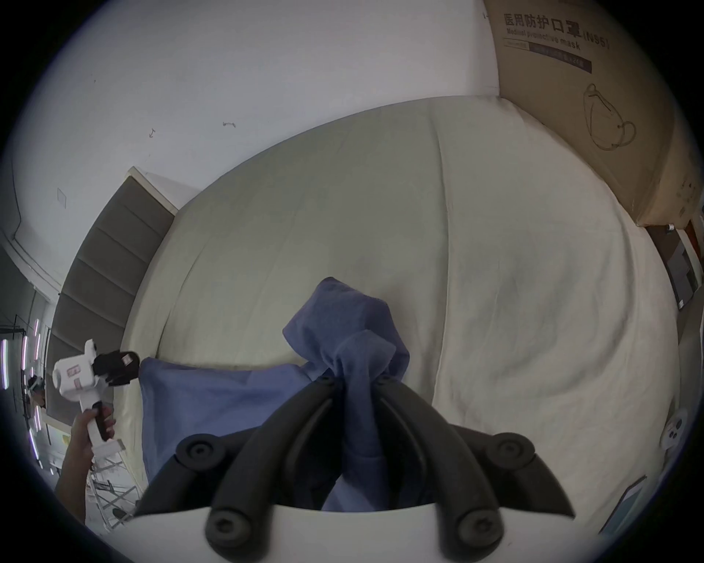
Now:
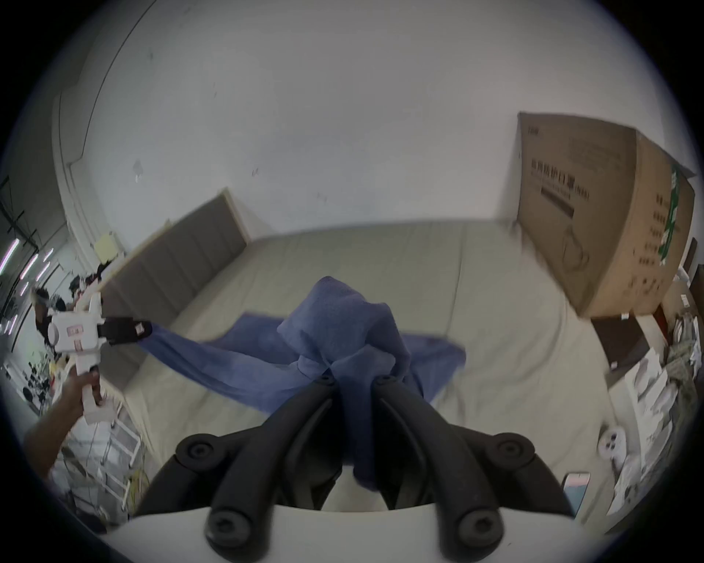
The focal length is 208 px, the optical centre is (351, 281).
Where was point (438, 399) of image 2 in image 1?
hidden
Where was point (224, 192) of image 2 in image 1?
[132, 172]
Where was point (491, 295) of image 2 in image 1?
[508, 181]
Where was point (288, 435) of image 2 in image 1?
on the gripper
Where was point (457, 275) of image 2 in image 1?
[437, 158]
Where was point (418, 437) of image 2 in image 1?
on the gripper
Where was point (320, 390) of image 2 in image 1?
on the gripper
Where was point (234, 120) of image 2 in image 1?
out of view
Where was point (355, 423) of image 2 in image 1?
on the gripper
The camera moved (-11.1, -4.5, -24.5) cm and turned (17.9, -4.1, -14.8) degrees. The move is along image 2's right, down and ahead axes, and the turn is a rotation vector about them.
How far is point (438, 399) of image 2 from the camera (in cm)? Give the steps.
Match in image 1: hidden, so can't triangulate
Estimated depth: about 31.4 cm
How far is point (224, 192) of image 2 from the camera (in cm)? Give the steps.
Match in image 1: (132, 172)
Lens distortion: too large to triangulate
Estimated depth: about 101.0 cm
